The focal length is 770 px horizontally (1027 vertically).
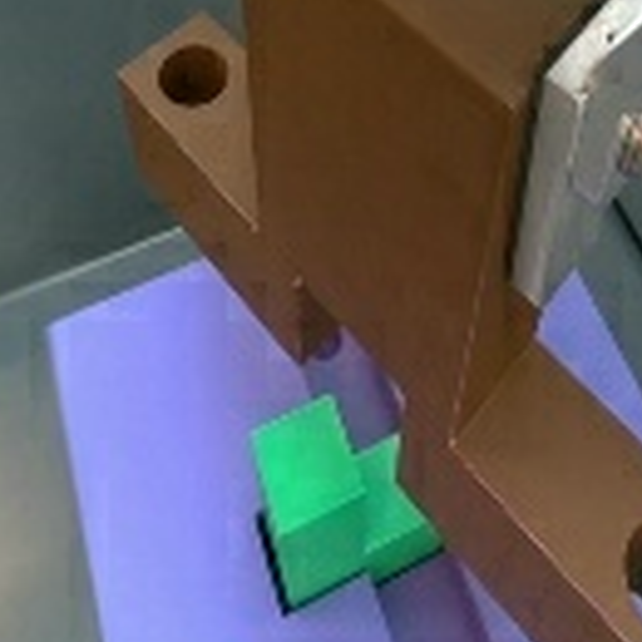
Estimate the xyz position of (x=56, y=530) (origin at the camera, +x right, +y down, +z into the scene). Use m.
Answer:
(-0.120, 0.072, 0.363)

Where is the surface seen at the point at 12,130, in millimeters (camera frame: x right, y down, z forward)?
(-148, -69, 378)

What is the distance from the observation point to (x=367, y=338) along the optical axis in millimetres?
165

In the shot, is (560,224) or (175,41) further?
(175,41)

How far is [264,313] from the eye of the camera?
0.663ft

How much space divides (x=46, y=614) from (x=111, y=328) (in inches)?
3.87

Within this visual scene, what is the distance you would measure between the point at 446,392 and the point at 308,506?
11.0 centimetres

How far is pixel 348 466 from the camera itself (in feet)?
0.84

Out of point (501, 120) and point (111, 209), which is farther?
point (111, 209)

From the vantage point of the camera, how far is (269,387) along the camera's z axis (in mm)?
330

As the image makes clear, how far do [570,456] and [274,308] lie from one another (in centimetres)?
7.7

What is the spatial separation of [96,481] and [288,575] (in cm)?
9.1

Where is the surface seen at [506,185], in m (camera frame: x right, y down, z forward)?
(0.028, -0.015, 0.114)

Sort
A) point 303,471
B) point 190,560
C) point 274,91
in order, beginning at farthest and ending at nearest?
point 190,560 > point 303,471 > point 274,91

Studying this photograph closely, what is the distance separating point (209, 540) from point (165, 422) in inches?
1.74

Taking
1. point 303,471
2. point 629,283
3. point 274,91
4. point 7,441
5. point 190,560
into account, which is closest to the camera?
point 274,91

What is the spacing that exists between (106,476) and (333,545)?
3.98 inches

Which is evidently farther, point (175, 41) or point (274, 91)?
point (175, 41)

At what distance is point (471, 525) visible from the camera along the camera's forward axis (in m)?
0.17

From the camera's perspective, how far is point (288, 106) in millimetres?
147

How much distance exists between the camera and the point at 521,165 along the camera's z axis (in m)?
0.11

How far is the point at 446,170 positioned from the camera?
0.391ft

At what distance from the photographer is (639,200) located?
42.0 centimetres
